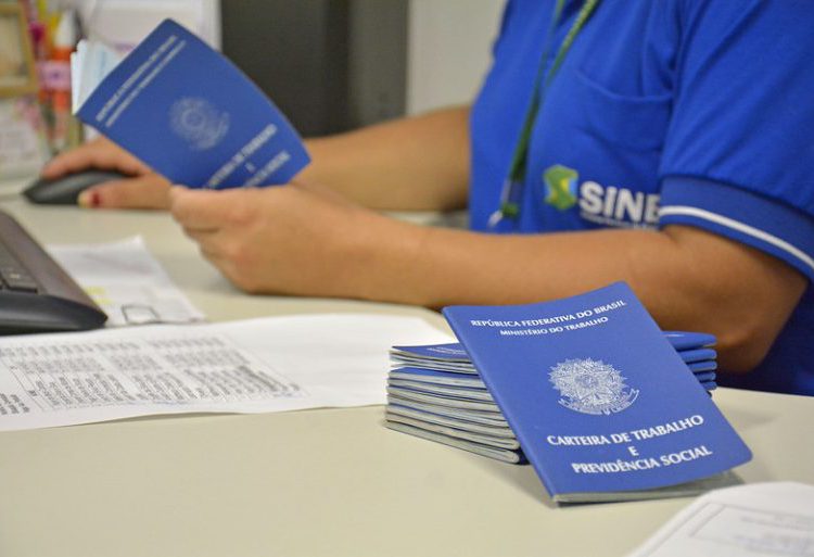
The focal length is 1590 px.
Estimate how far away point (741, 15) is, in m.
0.987
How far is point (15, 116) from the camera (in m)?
1.477
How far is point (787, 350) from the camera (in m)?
1.092
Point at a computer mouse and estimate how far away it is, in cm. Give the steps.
Pixel: (67, 186)
Opposite edges: (26, 197), (126, 174)
Size in pixels = sqrt((126 - 26)^2 + (197 - 174)^2) = 103 px
True size: about 9.0 cm
Distance from the camera = focal length * true size / size in pixels = 1590 * 9.0 / 103 = 138.9 cm
